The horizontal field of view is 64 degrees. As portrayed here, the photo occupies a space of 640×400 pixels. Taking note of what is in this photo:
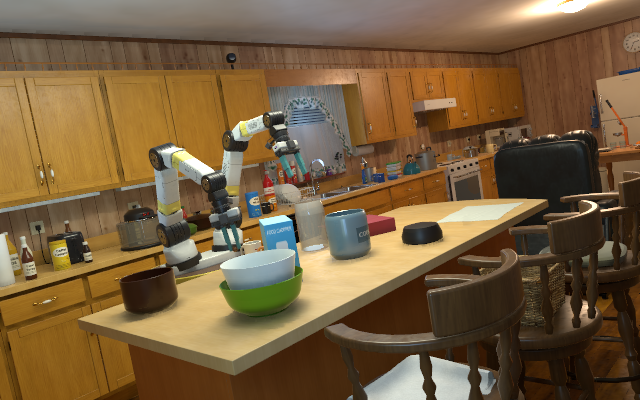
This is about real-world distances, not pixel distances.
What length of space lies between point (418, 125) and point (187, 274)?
5021mm

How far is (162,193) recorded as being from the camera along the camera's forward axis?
2.241 meters

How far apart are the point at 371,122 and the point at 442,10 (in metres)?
1.331

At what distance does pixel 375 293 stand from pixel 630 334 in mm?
1311

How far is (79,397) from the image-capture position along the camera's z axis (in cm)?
299.1

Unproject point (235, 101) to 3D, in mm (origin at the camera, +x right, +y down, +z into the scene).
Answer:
(-700, -816, 4281)

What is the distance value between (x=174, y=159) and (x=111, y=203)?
6.533 feet

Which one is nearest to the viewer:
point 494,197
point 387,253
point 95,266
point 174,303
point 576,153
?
point 174,303

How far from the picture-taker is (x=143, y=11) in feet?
11.188

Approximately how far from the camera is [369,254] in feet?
6.727

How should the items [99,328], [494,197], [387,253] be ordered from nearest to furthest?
[99,328]
[387,253]
[494,197]

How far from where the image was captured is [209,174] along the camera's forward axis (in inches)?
76.75

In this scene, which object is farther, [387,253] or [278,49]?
[278,49]

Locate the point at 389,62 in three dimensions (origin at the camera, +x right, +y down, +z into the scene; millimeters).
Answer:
(864, -1709, 6419)

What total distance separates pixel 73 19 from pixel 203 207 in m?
1.717

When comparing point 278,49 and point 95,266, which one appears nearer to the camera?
point 95,266

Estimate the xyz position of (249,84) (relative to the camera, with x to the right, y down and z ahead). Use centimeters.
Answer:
(-60.0, -98.3, 439.8)

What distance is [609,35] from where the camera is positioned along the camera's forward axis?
753.8 centimetres

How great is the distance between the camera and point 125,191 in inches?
152.97

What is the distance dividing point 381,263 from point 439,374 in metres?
0.497

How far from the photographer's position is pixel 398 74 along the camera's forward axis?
5983mm

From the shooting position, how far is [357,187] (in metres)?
5.372
